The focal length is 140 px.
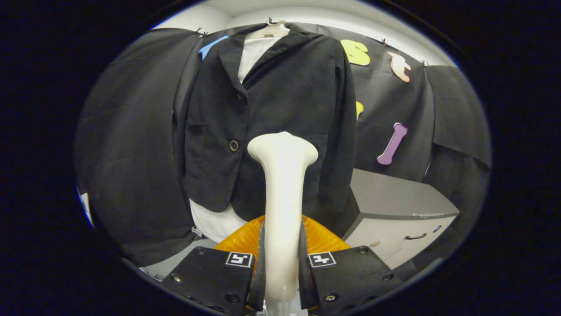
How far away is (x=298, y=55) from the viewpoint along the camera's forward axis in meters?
0.232

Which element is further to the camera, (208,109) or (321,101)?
(208,109)

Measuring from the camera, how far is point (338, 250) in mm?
63

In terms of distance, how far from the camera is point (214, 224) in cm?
32.1

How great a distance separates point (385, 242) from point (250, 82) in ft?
1.926

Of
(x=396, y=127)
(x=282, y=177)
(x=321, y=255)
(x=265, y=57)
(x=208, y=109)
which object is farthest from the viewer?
(x=396, y=127)

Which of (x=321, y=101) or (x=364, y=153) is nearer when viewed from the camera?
(x=321, y=101)

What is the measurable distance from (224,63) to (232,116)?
168 mm

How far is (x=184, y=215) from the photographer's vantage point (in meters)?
0.934

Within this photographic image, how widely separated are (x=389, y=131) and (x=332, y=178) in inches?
25.18

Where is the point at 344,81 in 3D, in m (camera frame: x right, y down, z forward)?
(0.145, -0.215, 0.267)

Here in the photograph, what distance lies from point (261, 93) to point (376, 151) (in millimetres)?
730

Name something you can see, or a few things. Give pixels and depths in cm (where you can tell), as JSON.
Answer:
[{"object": "black jacket", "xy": [281, 113], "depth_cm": 26.6}, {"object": "garment steamer", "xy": [282, 193], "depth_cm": 12.3}, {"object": "grey cabinet", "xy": [394, 206], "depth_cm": 23.3}, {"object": "white shirt hem", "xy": [215, 221], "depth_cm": 31.7}, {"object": "round button", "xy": [234, 145], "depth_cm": 28.7}, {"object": "white hanger", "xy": [272, 30]}]

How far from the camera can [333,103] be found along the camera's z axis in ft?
0.869

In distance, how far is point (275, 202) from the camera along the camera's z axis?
0.393ft

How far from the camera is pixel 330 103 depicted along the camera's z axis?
0.263 metres

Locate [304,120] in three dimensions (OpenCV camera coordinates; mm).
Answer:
(40, -89, 265)

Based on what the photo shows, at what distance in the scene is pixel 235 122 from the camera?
0.283 meters
